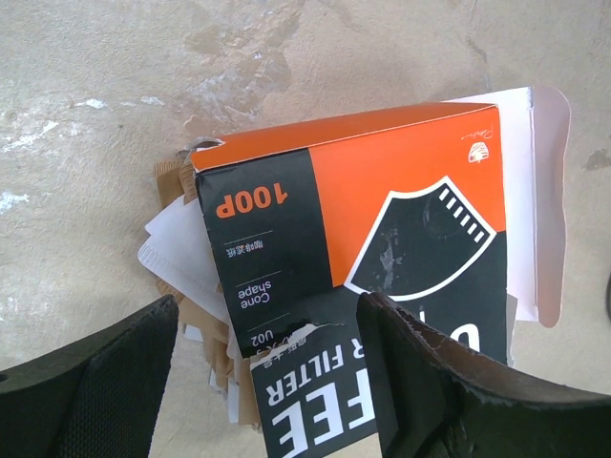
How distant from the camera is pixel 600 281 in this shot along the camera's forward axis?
31.1 centimetres

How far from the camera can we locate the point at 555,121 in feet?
0.641

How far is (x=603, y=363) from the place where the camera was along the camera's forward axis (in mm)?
332

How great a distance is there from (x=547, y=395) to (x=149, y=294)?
16.5 cm

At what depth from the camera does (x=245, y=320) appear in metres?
0.146

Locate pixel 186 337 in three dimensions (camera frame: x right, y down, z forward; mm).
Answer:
(-57, 52, 195)

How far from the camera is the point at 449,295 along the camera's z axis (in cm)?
18.4

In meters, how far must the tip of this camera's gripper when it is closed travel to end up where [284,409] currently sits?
0.046

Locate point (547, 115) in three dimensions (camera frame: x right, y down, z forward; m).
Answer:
(0.115, -0.054, 0.196)

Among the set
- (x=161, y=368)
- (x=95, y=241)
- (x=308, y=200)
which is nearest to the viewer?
(x=161, y=368)

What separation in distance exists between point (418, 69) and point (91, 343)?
19.9cm

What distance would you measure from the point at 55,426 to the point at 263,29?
0.172m

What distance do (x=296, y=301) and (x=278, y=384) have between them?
32mm

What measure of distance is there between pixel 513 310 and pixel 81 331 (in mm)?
205

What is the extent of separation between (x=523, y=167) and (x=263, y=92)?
5.20 inches

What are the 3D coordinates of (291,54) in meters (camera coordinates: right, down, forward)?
(-0.007, -0.081, 0.190)

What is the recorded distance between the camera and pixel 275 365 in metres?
0.152

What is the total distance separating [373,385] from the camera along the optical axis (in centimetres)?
12.6

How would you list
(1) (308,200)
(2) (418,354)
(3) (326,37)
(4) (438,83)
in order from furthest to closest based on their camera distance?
(4) (438,83)
(3) (326,37)
(1) (308,200)
(2) (418,354)

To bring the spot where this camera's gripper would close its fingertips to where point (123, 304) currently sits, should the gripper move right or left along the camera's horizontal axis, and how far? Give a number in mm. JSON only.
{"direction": "left", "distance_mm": 71}

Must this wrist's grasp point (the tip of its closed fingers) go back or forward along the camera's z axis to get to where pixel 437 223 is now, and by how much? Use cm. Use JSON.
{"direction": "forward", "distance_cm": 2.3}

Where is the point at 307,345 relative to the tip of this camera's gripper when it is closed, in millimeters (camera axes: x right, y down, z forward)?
(12, 19, 10)

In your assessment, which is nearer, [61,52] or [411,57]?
[61,52]

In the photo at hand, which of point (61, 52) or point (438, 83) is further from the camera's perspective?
point (438, 83)

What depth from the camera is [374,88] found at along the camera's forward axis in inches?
8.26

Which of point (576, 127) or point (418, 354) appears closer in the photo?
point (418, 354)

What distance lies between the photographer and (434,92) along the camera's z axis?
22.4cm
